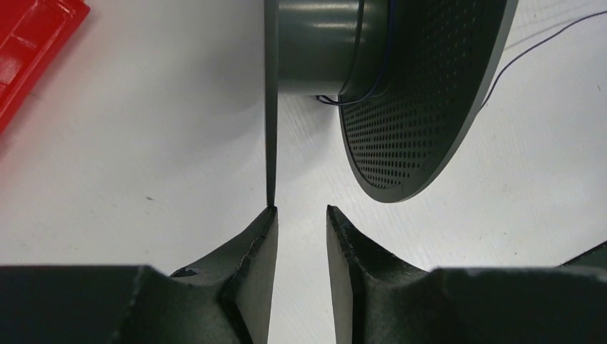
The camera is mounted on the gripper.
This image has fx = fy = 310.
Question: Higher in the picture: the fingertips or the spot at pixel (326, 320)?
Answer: the fingertips

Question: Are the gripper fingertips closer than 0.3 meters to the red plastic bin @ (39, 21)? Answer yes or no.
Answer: yes

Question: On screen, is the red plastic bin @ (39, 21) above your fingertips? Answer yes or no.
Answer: yes

